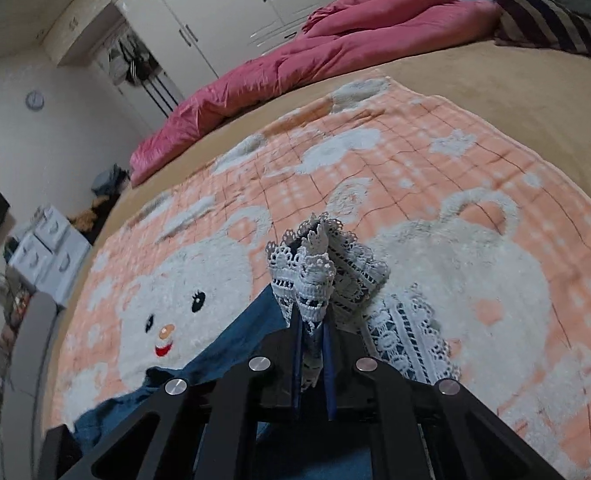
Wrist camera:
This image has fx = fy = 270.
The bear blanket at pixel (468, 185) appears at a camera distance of 9.3 inches.
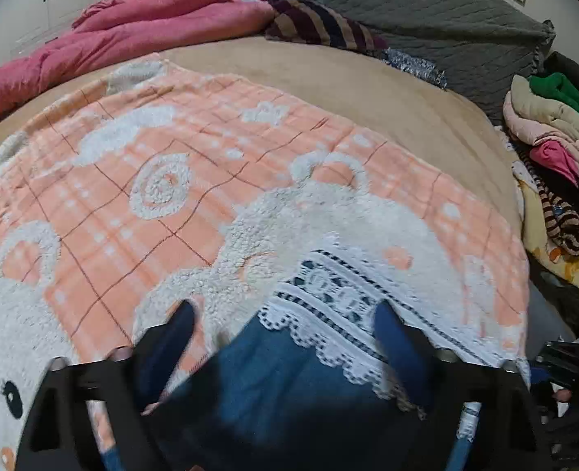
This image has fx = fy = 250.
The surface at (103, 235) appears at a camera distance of 6.3 inches.
